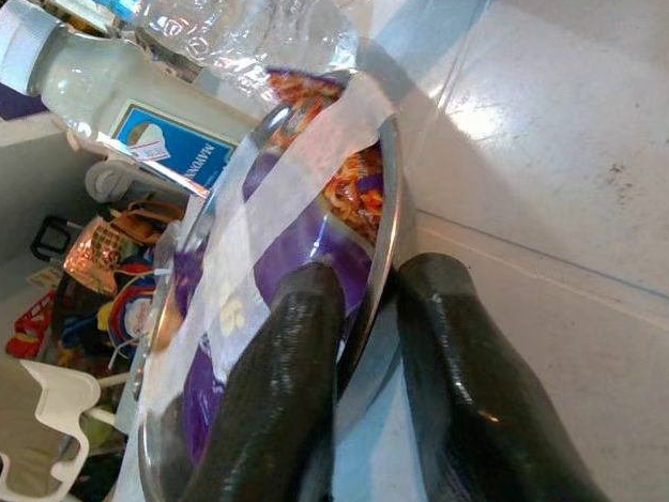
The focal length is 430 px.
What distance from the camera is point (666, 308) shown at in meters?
0.071

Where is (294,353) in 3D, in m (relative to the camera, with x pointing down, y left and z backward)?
(0.015, 0.006, -0.065)

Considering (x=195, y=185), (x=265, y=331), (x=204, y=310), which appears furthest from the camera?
(x=195, y=185)

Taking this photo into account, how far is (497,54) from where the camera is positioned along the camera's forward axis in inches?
4.81

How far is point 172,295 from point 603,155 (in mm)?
202

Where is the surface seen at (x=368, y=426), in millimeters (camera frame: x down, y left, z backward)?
(42, -8, -103)

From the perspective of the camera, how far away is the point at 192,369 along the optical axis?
0.550 feet

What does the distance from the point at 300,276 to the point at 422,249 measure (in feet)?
0.138

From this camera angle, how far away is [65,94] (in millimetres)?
185

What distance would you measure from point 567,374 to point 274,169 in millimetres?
118

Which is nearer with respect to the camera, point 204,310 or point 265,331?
point 265,331

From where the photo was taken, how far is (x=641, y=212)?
79mm

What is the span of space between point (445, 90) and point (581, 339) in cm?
8.7

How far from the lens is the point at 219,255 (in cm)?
17.9

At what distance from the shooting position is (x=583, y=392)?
7.5 centimetres

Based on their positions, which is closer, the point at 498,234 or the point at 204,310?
the point at 498,234

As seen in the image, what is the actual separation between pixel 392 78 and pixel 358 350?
4.62 inches

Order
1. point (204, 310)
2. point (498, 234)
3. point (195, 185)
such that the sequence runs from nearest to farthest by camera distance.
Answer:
point (498, 234) → point (204, 310) → point (195, 185)

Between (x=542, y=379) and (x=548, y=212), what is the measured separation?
1.40 inches

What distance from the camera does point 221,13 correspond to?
0.177 meters

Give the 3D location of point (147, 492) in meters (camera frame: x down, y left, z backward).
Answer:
(0.096, 0.075, -0.170)

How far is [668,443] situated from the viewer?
0.065 meters
